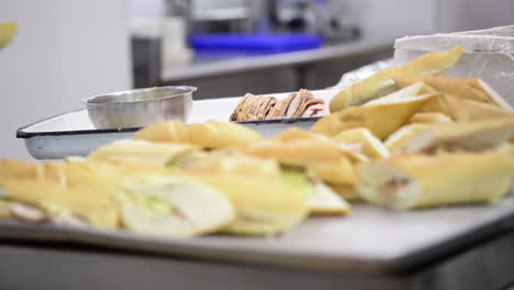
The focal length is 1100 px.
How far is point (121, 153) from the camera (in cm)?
119.2
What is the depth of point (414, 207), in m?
1.083
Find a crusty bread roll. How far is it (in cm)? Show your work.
Pixel: (391, 73)
Endpoints: (330, 104), (465, 49)
Size in pixels = sqrt((465 - 330)^2 + (104 - 49)^2) = 146 px
Physical size ≈ 17.8 cm
Distance from the camera = focal length * physical size / size in pixels = 1100 * 17.8 / 146 = 134.1 cm
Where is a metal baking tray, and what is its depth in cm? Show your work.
Pixel: (89, 136)
Endpoints: (17, 136), (333, 95)
Size in pixels = sqrt((333 - 17)^2 + (136 - 95)^2) = 319 px
Physical size ≈ 40.9 cm
Distance from the camera = focal length * physical size / size in pixels = 1100 * 40.9 / 319 = 141.0 cm
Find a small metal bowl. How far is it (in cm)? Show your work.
Pixel: (140, 107)
Endpoints: (88, 113), (191, 100)
Size in pixels = sqrt((191 - 88)^2 + (113 - 100)^2) = 104 px
Physical size ≈ 14.1 cm
Distance from the camera = focal length * physical size / size in pixels = 1100 * 14.1 / 104 = 149.1 cm
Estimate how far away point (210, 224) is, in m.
1.024
